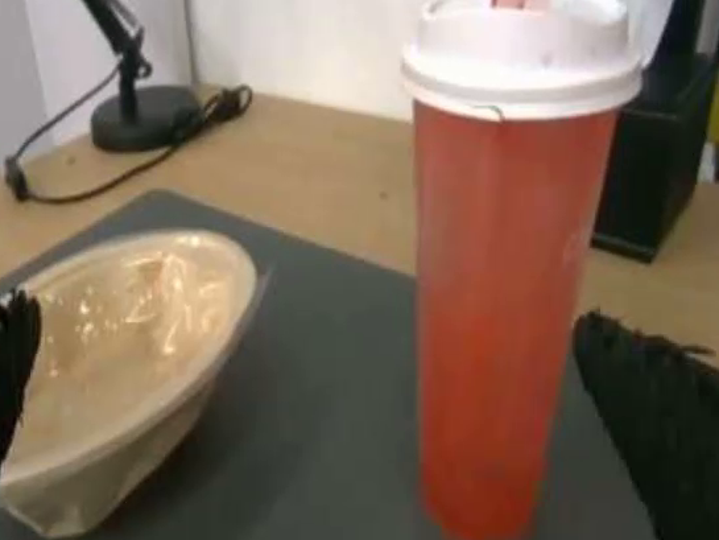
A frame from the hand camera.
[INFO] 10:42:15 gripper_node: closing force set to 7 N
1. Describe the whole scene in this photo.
A tall red cup with a white lid and a tan bowl lined with shiny film sit on a dark grey mat on a wooden-looking table. Behind them are a black lamp base with its cord and a black object near the wall. Dark, rough-textured gripper fingers show at the left and right edges.
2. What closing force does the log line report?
The log line reports a closing force of 7 N.
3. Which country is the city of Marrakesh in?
Morocco
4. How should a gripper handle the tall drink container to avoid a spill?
Grip gently and keep it upright
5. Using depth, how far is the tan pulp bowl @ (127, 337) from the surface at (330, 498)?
approx. 159 mm
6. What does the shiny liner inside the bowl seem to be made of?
Clear plastic film
